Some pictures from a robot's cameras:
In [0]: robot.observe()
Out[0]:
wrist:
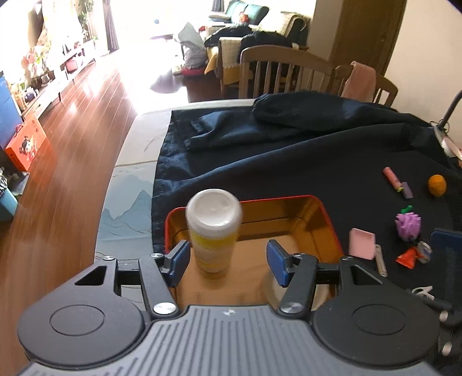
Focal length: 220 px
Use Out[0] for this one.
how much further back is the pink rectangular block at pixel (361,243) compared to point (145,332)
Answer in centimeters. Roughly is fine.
23
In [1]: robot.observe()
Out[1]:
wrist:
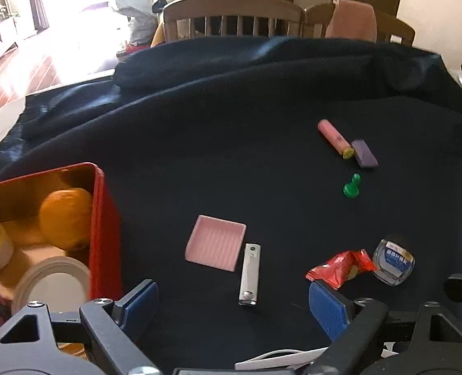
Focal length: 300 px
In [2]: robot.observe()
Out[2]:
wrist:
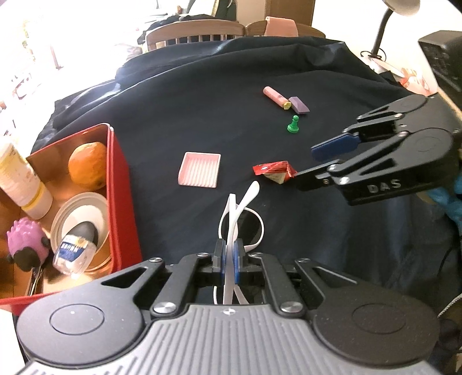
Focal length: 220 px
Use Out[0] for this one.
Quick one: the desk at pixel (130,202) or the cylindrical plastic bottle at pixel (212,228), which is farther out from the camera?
desk
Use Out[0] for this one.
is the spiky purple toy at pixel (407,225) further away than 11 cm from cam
Yep.
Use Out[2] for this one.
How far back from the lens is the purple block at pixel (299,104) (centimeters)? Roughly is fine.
32
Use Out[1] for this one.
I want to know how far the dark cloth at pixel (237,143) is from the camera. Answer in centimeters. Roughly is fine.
35
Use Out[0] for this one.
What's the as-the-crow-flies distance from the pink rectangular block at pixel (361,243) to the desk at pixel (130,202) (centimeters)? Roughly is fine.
36
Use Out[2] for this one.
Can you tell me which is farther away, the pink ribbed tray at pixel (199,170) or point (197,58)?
point (197,58)
